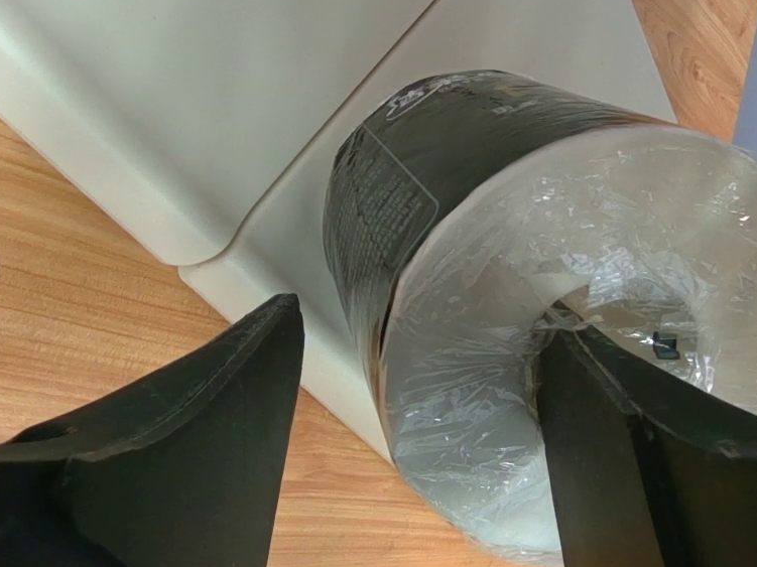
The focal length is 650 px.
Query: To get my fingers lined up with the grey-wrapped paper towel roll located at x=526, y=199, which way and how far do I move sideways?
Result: Around 2.1 cm right.
